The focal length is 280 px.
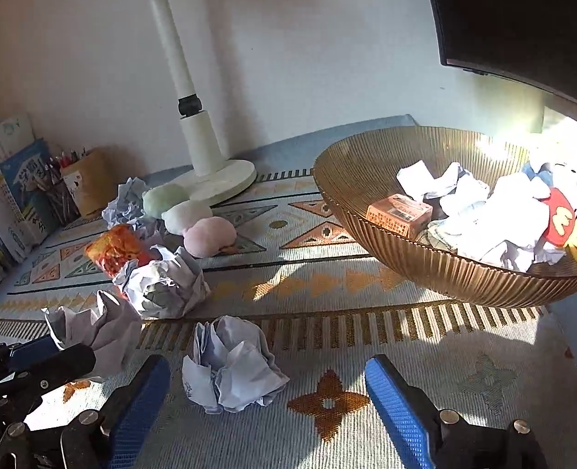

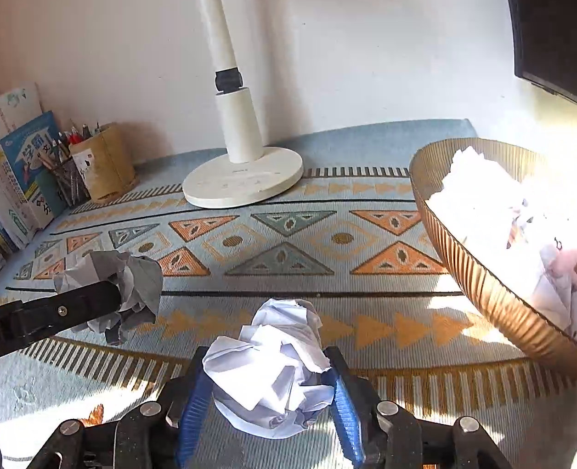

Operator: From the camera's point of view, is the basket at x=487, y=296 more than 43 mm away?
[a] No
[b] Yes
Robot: b
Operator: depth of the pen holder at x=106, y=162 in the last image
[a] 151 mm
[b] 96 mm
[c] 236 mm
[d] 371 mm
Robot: d
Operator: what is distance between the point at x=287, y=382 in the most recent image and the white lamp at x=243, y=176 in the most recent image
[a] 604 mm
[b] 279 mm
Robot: b
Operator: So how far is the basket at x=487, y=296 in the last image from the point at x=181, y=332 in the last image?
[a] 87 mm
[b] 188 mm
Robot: b
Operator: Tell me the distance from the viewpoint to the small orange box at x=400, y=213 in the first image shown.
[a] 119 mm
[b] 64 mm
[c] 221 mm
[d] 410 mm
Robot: c
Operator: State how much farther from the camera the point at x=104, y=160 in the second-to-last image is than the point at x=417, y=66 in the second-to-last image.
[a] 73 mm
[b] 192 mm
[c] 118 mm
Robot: a
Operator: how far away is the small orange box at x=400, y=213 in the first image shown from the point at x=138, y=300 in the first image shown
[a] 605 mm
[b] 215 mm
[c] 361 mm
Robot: b
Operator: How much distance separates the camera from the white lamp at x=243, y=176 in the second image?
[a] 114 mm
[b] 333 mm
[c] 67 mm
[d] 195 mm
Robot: b
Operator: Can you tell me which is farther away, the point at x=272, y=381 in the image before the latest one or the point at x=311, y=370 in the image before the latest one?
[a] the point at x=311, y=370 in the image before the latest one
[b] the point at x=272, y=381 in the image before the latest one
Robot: a
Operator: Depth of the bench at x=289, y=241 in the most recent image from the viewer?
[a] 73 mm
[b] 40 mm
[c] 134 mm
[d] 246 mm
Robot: d
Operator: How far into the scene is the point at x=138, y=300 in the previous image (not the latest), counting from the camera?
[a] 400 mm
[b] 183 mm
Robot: b
